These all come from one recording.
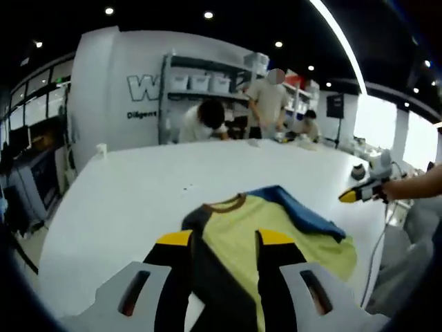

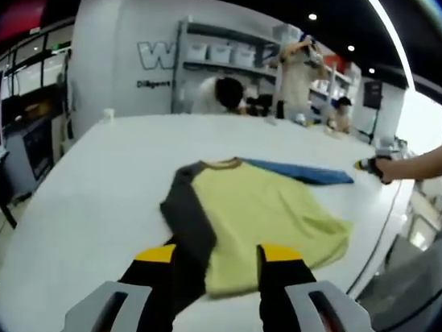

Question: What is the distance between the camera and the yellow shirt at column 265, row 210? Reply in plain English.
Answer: About 1 foot from the camera.

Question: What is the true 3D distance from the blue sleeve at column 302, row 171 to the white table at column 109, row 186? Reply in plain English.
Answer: ~2 feet

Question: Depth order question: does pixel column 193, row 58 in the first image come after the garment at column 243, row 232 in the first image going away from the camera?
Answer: yes

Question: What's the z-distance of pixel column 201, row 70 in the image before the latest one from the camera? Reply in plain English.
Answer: I'd estimate 8 feet.

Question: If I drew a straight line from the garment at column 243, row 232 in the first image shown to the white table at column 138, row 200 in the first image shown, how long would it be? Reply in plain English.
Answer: Close to 1 foot.

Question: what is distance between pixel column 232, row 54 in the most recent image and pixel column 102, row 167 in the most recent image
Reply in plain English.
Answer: About 8 feet.

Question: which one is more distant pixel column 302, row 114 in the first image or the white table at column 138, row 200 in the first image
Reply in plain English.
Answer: Pixel column 302, row 114 in the first image, I'd say.

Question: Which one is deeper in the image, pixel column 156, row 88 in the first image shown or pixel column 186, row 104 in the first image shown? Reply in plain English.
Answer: Pixel column 186, row 104 in the first image shown is farther.

